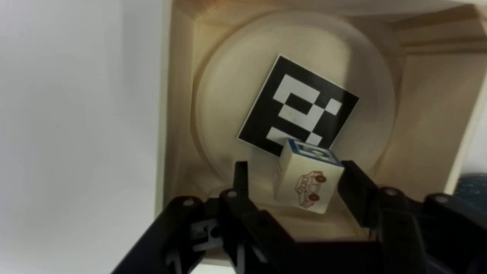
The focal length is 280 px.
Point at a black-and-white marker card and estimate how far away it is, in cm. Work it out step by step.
Position in the image: (296, 108)
Edges: (278, 155), (319, 76)
Size in the image = √((319 - 278)² + (155 - 76)²) = 89 px
Actual size ≈ 5.1 cm
Depth = focal length × actual size / size in the image = 280 × 5.1 / 89 = 16.0 cm
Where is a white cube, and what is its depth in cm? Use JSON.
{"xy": [310, 182], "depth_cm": 14.0}
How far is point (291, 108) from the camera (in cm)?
15.9
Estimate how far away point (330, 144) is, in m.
0.167
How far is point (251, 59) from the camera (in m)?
0.152
